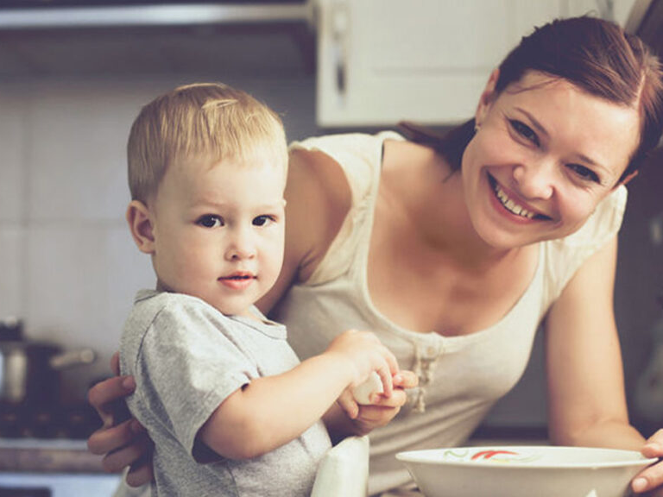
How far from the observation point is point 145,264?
7.14 ft

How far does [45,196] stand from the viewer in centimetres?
221

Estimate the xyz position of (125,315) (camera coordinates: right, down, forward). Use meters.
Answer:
(-0.53, 0.17, 2.15)

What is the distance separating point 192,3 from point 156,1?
3.3 inches

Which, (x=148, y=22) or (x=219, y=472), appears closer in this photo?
(x=219, y=472)

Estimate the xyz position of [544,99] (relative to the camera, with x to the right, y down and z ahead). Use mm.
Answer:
(226, -158, 883)

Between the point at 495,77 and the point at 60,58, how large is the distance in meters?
1.40

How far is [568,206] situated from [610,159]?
7 centimetres

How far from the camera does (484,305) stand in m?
1.13

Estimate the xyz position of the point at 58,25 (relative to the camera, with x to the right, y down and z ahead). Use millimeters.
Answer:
(-590, -482, 1821)

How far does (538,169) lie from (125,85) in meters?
1.56

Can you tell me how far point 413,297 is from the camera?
113cm

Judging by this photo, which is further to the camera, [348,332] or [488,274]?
[488,274]

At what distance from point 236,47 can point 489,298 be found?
1.09 m

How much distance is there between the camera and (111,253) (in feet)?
7.16

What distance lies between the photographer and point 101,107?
2208mm

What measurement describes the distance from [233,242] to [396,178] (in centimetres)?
47

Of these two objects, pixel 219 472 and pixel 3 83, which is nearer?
pixel 219 472

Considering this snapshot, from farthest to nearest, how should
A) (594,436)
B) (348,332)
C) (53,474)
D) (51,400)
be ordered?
(51,400) → (53,474) → (594,436) → (348,332)

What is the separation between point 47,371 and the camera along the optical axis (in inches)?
79.5

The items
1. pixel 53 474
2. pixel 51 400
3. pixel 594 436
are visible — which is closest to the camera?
pixel 594 436

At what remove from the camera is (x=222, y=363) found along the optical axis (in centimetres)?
67

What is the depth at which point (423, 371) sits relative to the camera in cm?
108
